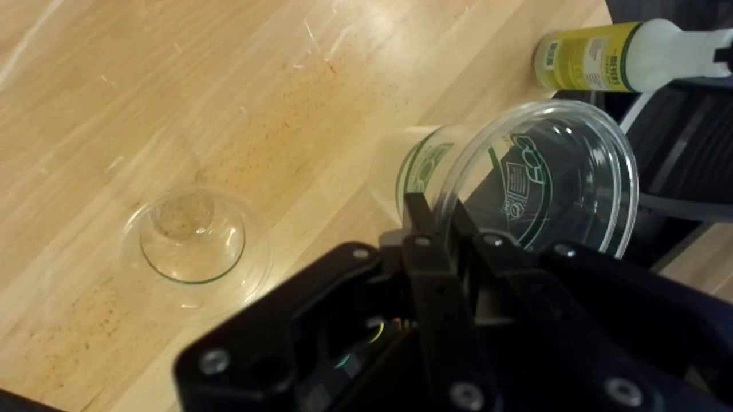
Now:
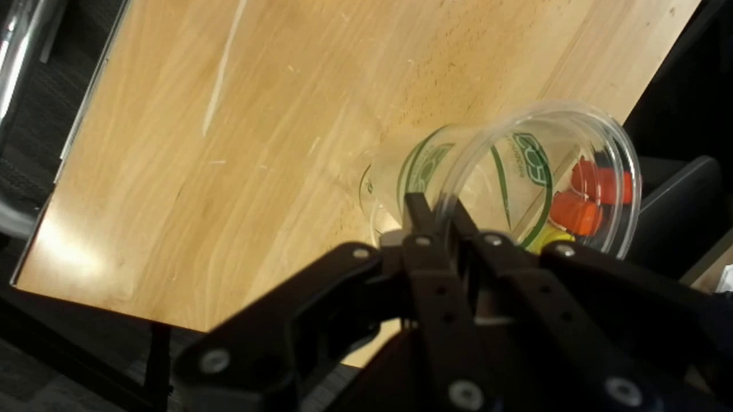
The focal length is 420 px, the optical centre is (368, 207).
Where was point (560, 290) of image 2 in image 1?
on the gripper
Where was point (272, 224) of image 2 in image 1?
[38, 237]
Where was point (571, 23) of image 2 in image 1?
[407, 120]
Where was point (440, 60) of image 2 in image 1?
[275, 117]
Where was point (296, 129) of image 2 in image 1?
[95, 140]
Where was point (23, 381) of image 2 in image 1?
out of view
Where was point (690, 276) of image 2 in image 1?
hidden
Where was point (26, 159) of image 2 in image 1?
out of view
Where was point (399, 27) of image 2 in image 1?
[236, 75]
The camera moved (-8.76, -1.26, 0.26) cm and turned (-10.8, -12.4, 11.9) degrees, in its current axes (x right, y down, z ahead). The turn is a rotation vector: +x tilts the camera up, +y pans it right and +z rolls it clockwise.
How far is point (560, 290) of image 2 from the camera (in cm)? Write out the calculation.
Match in image 1: it moves with the camera, so can't triangulate
Depth ≈ 9.7 cm
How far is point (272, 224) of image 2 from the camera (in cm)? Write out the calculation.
Match in image 1: (38, 237)
Lens distortion: small
Without the rotation = (38, 237) rotated by (10.8, 12.4, -11.9) degrees = (170, 209)
Shift in x = 170 − 272 = -102 px
Pixels from centre = 170 − 368 = -198 px
Depth = (focal length × move right − pixels from centre × move ahead) ÷ shift = (420 × (-8.76) − (-198) × 0.26) ÷ (-102) = (-3679.2 − (-51.48)) ÷ (-102) = -3627.72 ÷ (-102) = 35.6 cm
